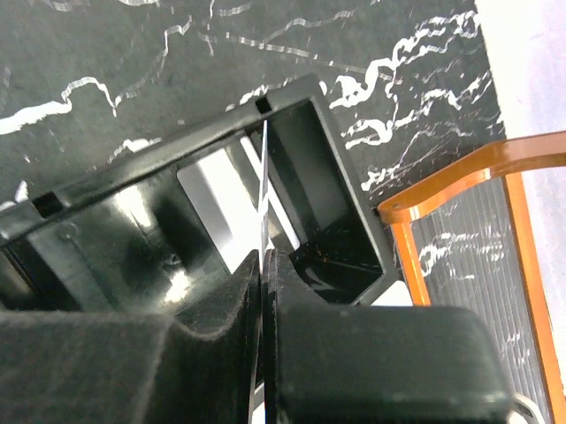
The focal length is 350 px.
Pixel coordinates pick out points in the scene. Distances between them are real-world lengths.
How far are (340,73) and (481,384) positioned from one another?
270 mm

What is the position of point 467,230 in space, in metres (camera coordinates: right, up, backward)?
(0.184, -0.015, -0.345)

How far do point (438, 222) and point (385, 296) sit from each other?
0.549 feet

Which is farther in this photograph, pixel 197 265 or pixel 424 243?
pixel 424 243

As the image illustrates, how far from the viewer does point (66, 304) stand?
0.18 meters

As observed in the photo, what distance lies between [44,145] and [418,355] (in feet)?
0.67

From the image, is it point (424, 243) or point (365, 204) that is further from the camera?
point (424, 243)

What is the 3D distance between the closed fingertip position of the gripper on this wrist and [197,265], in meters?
0.08

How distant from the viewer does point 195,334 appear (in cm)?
4.2

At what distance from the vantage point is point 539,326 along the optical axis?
1.294 ft

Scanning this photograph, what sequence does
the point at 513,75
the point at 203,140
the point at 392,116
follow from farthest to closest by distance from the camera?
the point at 513,75 → the point at 392,116 → the point at 203,140

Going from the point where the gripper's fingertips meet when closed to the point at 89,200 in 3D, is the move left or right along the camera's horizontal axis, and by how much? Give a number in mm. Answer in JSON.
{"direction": "left", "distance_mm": 59}

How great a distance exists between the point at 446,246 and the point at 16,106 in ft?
1.12

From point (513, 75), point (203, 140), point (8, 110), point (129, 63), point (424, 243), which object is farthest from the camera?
point (513, 75)

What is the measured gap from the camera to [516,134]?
1.285 ft

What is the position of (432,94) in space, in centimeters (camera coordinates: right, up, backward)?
(13.8, 11.3, -32.0)

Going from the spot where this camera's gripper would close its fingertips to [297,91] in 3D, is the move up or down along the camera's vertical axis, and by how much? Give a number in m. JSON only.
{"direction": "up", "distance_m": 0.073}

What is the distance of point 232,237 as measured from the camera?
223 millimetres

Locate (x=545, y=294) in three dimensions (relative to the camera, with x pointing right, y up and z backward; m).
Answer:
(0.323, -0.098, -0.425)

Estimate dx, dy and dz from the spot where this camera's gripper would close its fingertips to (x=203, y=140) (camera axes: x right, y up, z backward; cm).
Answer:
(-2.4, 4.6, 1.1)

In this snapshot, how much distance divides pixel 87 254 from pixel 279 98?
0.426 ft

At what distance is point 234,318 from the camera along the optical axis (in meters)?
0.07

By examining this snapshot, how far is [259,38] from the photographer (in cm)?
23.4

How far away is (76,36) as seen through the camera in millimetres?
182

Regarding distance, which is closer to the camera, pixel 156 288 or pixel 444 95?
pixel 156 288

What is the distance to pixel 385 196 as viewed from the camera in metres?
0.29

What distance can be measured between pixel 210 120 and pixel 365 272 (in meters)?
0.12
